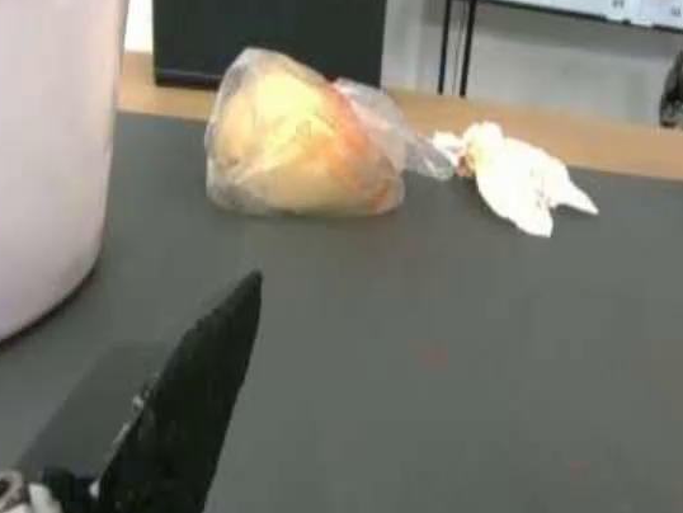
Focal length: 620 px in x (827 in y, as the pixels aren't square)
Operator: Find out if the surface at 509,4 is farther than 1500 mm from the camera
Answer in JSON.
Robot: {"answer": true}
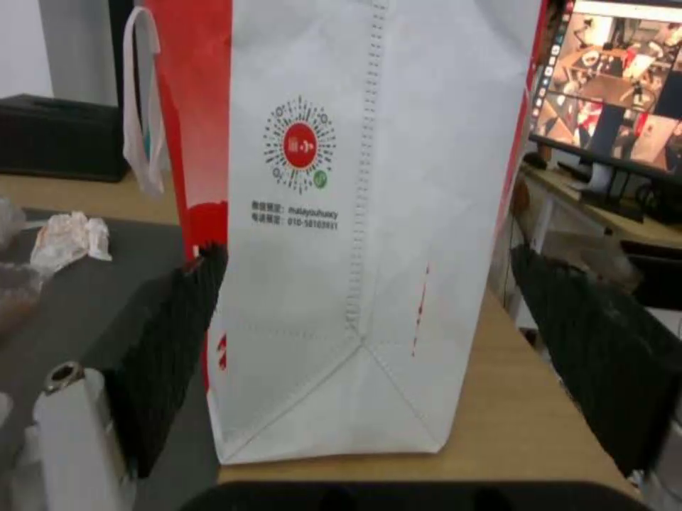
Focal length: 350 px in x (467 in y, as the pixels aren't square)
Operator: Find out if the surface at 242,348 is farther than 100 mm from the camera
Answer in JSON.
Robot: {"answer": true}
